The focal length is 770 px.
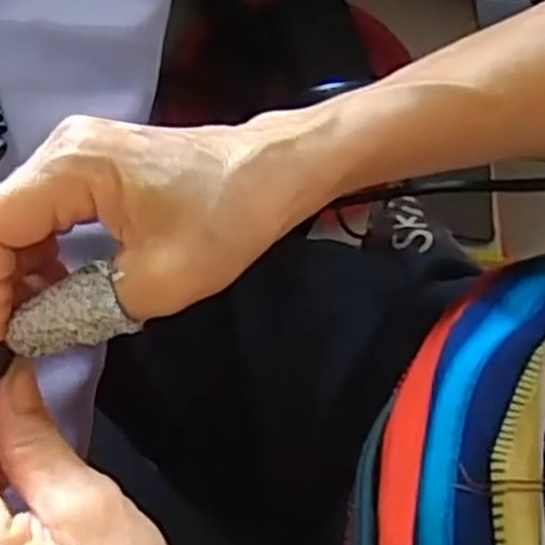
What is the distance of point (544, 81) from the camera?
1.035 feet

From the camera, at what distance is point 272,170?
9.99 inches

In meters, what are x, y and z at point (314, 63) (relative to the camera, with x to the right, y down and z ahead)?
(0.043, -0.213, 0.777)

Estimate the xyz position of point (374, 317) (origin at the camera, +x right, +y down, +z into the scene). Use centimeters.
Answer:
(5.0, 2.0, 42.9)

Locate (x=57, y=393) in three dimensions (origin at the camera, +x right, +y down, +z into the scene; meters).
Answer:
(-0.084, 0.046, 0.304)

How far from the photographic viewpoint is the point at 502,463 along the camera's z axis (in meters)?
0.32

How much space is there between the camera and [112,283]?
23.7 centimetres

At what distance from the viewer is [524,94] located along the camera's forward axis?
1.023 ft

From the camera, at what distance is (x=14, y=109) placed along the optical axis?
13.09 inches

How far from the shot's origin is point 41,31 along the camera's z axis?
0.35 m

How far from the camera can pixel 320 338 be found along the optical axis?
1.416 ft

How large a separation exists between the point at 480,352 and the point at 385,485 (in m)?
0.07

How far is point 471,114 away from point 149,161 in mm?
132

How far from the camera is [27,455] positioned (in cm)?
24.6

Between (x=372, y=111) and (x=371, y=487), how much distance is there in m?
0.18
